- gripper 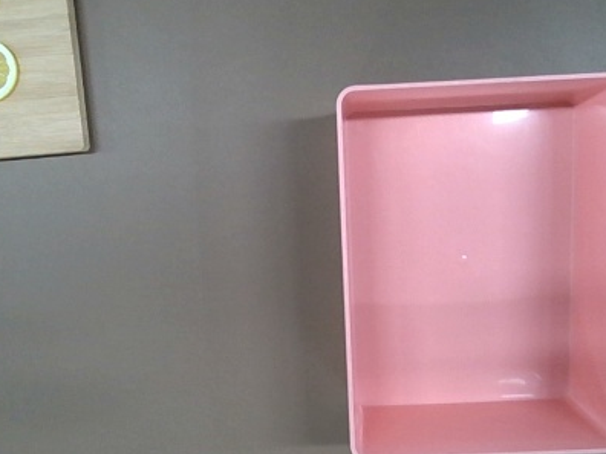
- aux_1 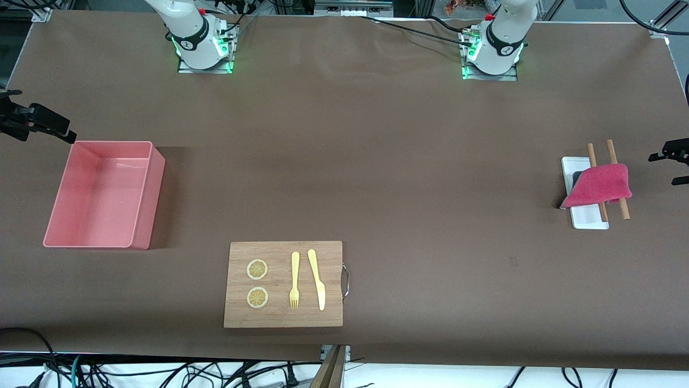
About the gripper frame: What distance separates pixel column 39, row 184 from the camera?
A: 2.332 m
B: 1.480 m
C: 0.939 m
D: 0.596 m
D
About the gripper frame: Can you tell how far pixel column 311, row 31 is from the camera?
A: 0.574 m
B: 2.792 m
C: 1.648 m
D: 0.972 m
A
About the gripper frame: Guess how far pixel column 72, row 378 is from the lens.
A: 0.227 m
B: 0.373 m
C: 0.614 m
C
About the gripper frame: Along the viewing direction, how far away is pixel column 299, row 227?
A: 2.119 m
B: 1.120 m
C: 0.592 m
C
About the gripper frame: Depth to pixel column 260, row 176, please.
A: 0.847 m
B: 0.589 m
B
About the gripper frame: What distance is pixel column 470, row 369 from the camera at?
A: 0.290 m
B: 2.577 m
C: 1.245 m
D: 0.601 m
D
